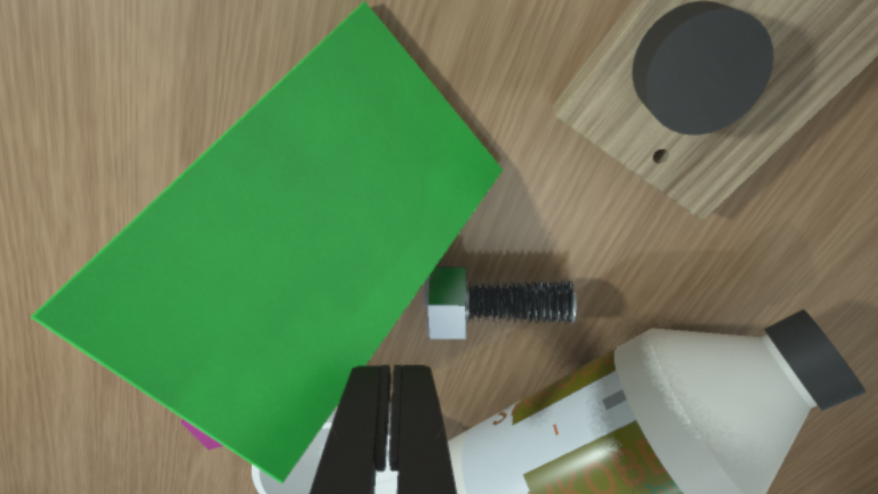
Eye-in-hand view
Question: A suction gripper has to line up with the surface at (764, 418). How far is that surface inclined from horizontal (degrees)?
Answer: 41

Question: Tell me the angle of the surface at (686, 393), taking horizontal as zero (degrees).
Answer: 67

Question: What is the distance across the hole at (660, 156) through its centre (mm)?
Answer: 5

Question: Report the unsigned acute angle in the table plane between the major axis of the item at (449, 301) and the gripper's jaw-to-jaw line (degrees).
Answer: 2

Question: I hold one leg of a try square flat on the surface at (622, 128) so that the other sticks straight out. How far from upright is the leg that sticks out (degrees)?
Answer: 0

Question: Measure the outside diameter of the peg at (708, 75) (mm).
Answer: 30

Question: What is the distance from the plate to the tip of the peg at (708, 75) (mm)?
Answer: 15

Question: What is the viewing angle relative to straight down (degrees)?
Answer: 30

